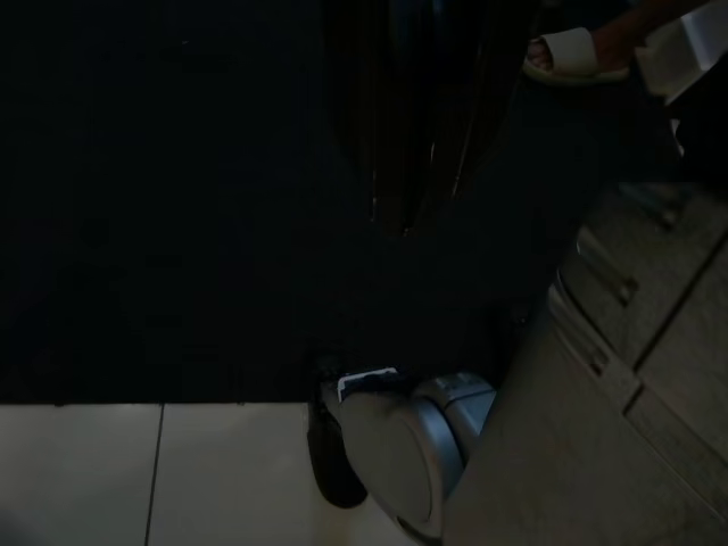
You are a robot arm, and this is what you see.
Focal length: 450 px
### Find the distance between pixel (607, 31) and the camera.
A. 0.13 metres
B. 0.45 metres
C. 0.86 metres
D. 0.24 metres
C

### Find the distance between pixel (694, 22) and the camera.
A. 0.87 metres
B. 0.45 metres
A

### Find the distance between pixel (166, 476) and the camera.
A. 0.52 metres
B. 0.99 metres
A

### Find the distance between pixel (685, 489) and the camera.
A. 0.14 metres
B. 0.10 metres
B

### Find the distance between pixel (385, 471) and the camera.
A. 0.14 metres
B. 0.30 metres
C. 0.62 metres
B

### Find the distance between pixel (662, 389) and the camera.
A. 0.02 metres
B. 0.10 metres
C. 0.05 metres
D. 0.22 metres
B

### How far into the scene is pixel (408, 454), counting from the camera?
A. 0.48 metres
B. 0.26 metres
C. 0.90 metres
B

